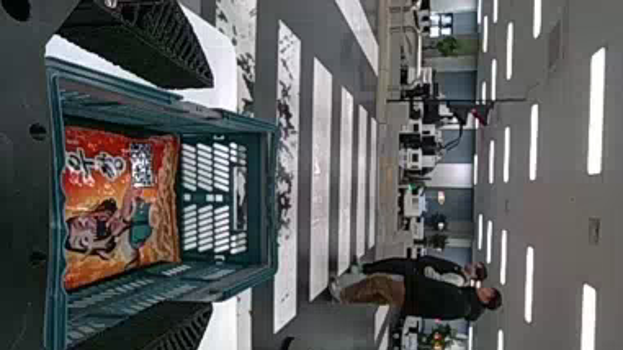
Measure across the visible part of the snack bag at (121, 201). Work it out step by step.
Actual size ≈ 14.7 cm
Endpoints: (121, 136), (121, 272)
Apparent size = 272 − 136 = 136 px
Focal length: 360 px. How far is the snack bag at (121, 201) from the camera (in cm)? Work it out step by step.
Distance from the camera = focal length × actual size / apparent size = 360 × 14.7 / 136 = 38.9 cm
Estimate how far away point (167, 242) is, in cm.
45.5
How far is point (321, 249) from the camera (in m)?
3.557
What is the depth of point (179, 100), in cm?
30.7
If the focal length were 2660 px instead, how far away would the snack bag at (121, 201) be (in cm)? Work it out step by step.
Distance from the camera = focal length × actual size / apparent size = 2660 × 14.7 / 136 = 287.5 cm
